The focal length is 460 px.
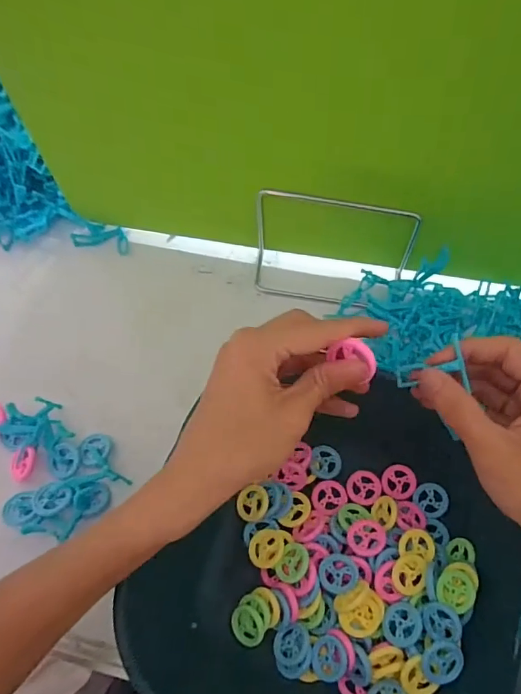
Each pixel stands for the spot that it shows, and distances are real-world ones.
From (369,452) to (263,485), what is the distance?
0.10m

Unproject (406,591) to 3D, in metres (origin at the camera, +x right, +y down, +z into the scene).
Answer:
(0.108, 0.181, 0.309)

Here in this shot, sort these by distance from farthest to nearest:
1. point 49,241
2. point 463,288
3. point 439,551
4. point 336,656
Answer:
1. point 49,241
2. point 463,288
3. point 439,551
4. point 336,656

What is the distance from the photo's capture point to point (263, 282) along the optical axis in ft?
1.61

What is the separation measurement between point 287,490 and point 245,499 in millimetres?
36

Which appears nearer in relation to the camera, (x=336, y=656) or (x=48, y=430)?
(x=336, y=656)

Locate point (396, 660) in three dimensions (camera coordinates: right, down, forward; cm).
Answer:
(9.7, 22.4, 29.1)

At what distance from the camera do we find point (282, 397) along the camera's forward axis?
24.0 cm

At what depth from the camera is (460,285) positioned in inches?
18.13

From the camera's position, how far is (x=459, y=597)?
0.940 feet

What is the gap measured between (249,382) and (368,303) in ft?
0.84

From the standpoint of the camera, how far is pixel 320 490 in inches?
14.78

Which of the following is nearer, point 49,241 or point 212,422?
point 212,422

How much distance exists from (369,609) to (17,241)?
0.48 meters

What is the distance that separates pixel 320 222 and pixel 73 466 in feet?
1.26

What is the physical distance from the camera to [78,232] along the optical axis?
52.4cm

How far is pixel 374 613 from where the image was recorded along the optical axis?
303 millimetres

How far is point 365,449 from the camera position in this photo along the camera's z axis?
39.0cm

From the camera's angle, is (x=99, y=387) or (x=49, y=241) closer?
(x=99, y=387)

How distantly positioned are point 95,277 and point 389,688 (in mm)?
444

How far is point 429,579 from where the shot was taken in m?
0.31

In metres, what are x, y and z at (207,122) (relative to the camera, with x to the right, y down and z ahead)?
(-0.049, -0.224, 0.521)

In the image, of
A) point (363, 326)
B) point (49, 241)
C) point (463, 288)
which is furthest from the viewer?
point (49, 241)
